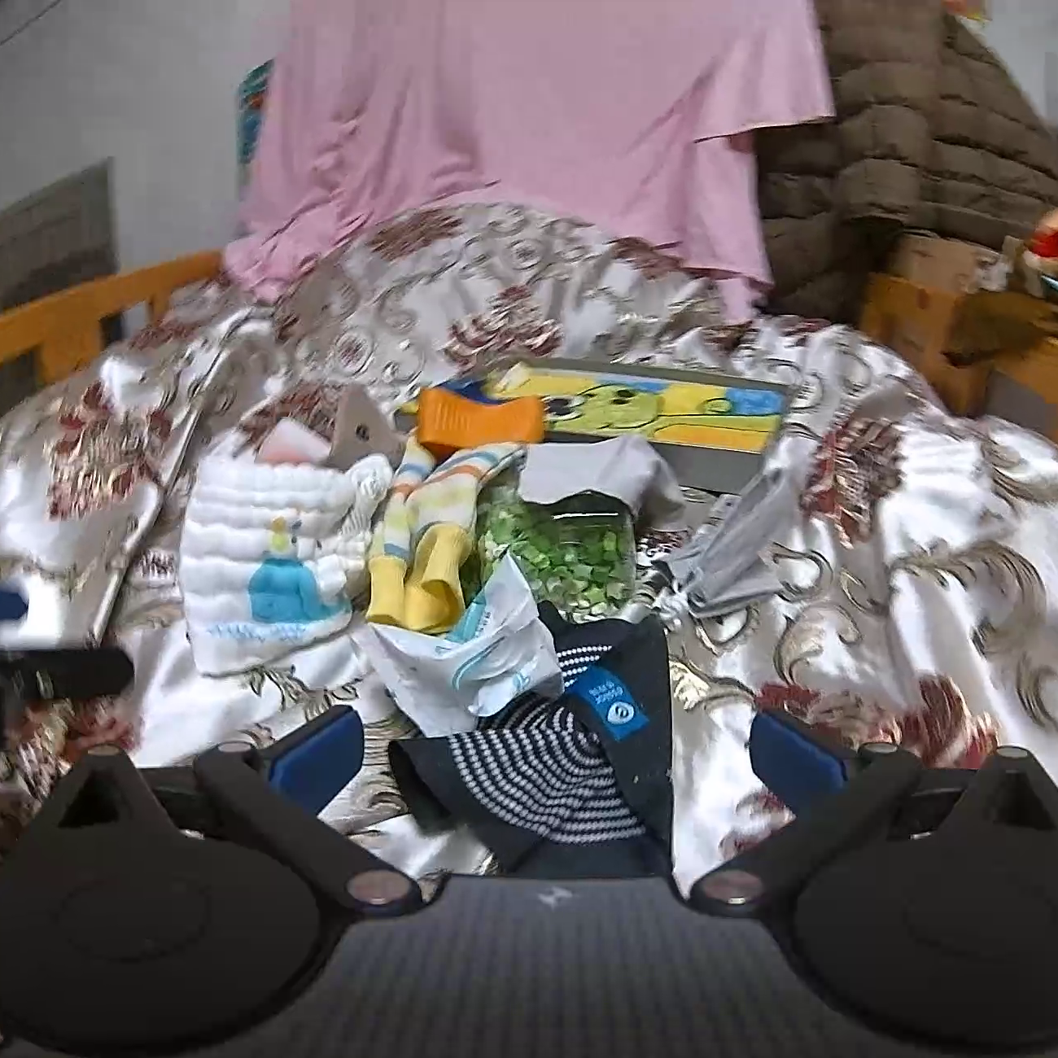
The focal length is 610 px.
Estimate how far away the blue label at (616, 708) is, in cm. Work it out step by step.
Real size ~ 3.6 cm
Edges: (584, 671), (636, 731)
Apparent size = sqrt((636 - 584)**2 + (731 - 671)**2) = 79 px
Distance from the camera = focal length * real size / apparent size = 610 * 3.6 / 79 = 27.8 cm
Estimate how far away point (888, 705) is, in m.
0.268
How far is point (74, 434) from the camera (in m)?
0.385
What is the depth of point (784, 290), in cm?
81.2
